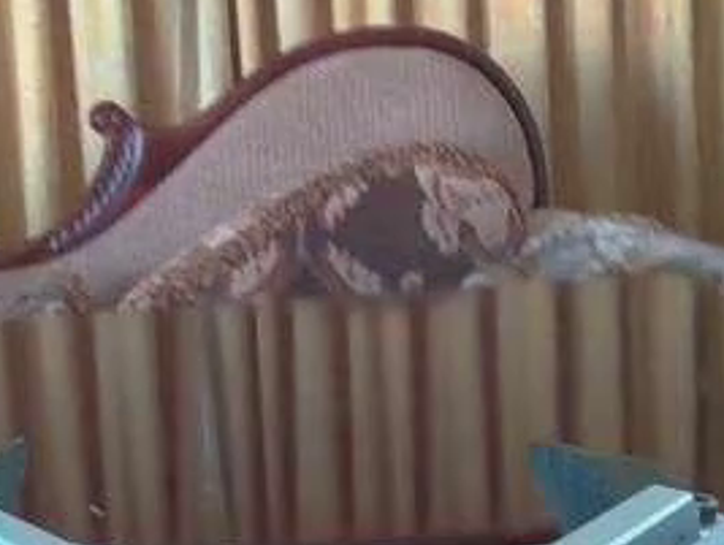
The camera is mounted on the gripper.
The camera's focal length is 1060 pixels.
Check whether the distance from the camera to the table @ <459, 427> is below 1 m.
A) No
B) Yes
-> B
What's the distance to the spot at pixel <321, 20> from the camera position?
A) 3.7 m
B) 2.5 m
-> B
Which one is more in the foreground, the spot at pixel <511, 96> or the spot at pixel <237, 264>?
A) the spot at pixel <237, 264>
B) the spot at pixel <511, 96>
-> A
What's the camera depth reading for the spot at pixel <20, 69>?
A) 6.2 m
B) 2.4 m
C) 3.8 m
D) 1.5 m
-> B
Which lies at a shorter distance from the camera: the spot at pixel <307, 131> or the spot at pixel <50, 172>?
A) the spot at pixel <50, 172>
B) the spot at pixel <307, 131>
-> B
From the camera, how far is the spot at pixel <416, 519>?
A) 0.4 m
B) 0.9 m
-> A
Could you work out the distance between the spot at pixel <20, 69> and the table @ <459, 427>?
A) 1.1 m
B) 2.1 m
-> B
